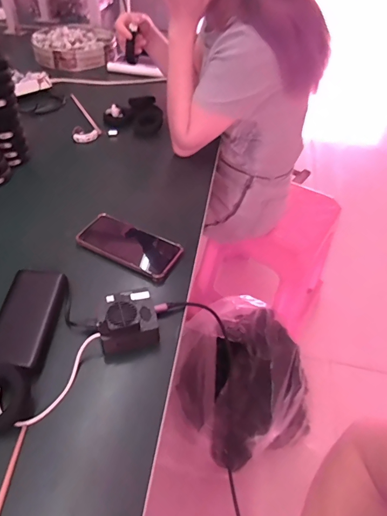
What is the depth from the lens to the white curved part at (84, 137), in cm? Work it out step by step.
Opposite edges: (72, 137), (100, 134)
Actual span across the line of sight ≈ 6.5 cm
Span in pixels = √((100 - 72)² + (137 - 134)²) = 28 px
Focal length ≈ 370 px
Distance = focal length · actual span / span in pixels = 370 · 6.5 / 28 = 85.9 cm
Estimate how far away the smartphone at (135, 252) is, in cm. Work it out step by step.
Opposite edges: (86, 226), (173, 267)
Actual span across the line of sight ≈ 15.8 cm
Span in pixels = √((173 - 86)² + (267 - 226)²) = 96 px
Distance = focal length · actual span / span in pixels = 370 · 15.8 / 96 = 60.9 cm
